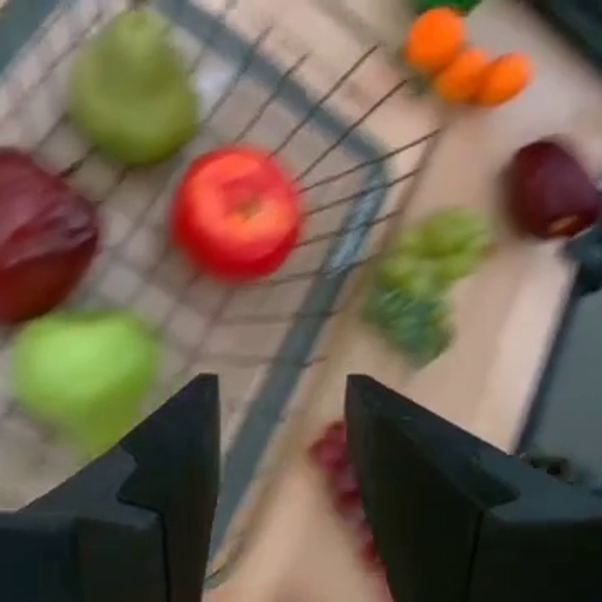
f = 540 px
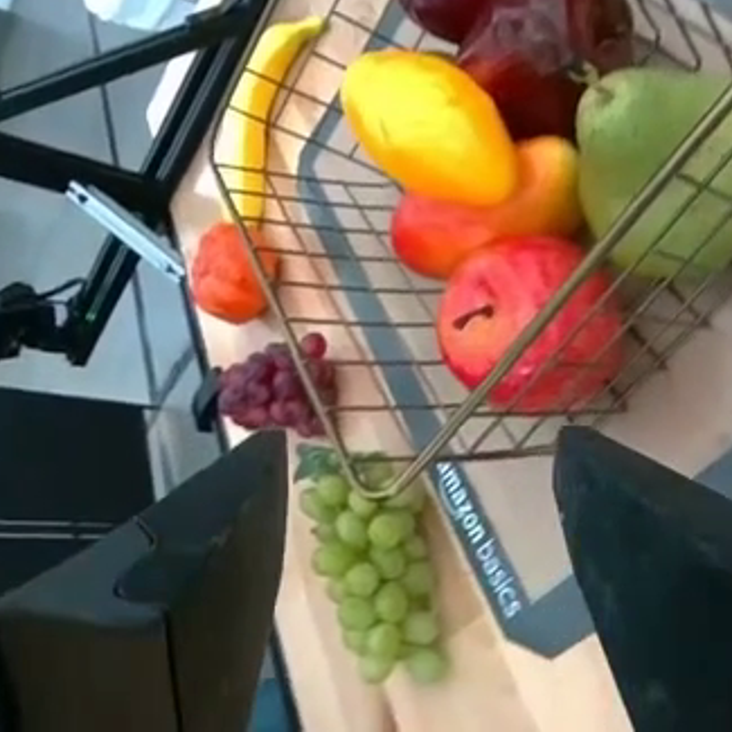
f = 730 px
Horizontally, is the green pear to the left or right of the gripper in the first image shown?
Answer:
Left
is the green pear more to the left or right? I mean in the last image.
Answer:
Right
